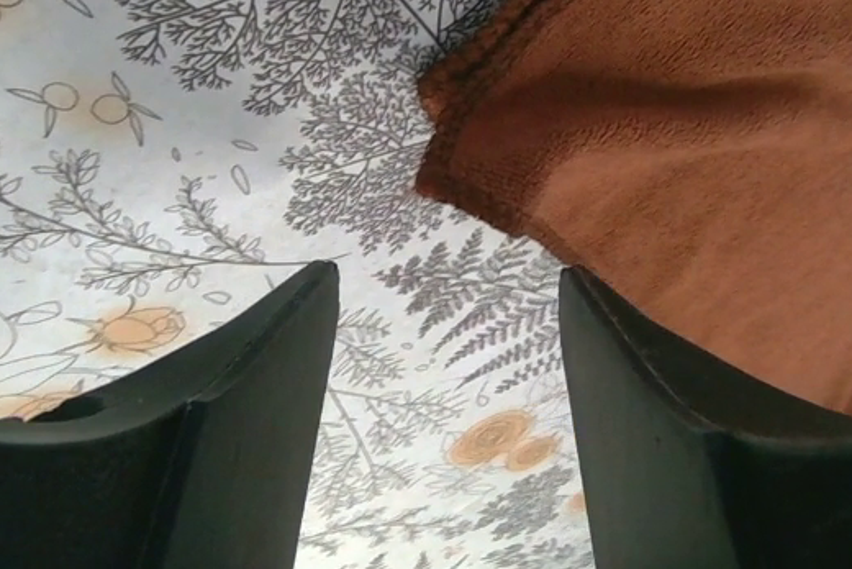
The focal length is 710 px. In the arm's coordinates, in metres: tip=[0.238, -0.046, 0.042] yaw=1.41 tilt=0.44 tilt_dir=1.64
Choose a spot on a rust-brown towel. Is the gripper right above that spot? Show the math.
Rust-brown towel: at (688, 110)
Where the gripper would land: (382, 162)
Offset right in the image ≈ 0.082 m
Offset up in the image ≈ 0.000 m
Image right, in the arm's axes = (cos(yaw), sin(yaw)) = (cos(1.41), sin(1.41)) = (0.160, 0.987)
Image up, in the arm's axes = (-sin(yaw), cos(yaw)) = (-0.987, 0.160)
Move = offset right × image right + offset up × image up = 0.082 × (0.160, 0.987) + 0.000 × (-0.987, 0.160) = (0.013, 0.081) m
Target = tip + move = (0.238, -0.046) + (0.013, 0.081) = (0.251, 0.035) m
Length of the move = √(0.013² + 0.081²) = 0.082 m
Lined up (within 0.02 m)? 0.082 ≥ 0.02, so no
